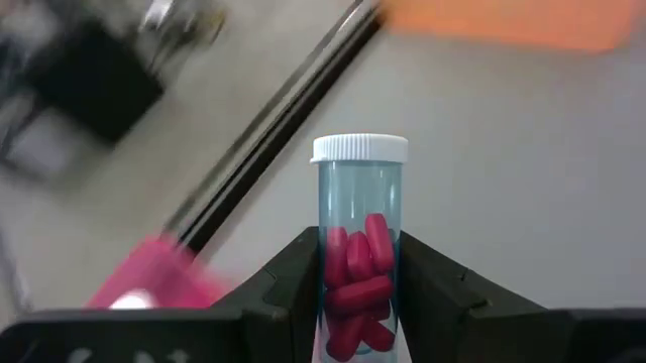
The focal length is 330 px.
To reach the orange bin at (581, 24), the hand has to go right.
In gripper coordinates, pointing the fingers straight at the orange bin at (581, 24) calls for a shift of 0.200 m to the right and 0.089 m up.
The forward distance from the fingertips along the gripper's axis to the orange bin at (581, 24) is 0.200 m.
